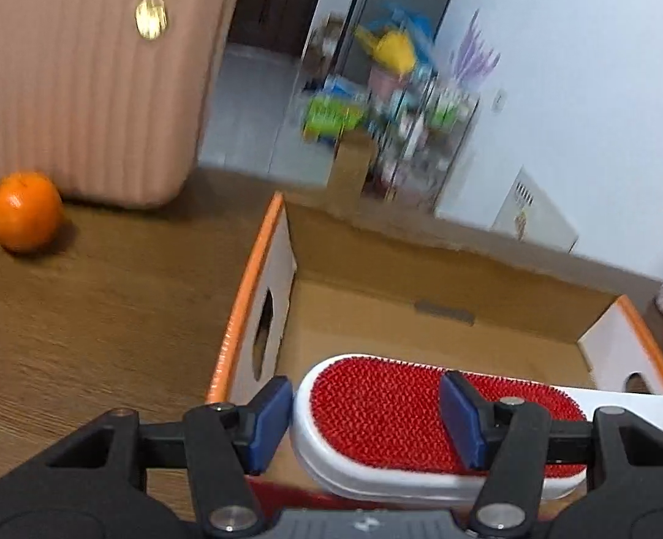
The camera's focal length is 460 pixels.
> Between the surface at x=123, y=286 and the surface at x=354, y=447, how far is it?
9.7 inches.
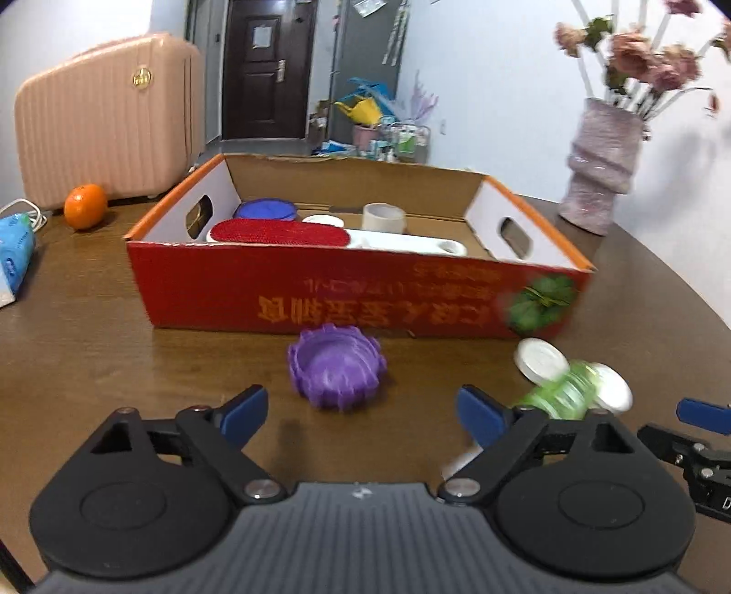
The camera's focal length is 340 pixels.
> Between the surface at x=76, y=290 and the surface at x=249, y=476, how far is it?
11.6 inches.
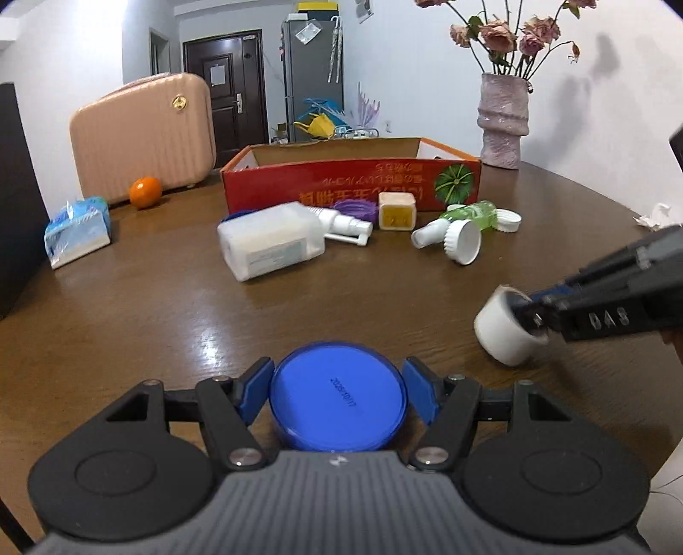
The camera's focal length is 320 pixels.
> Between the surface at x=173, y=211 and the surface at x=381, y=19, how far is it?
78.6 inches.
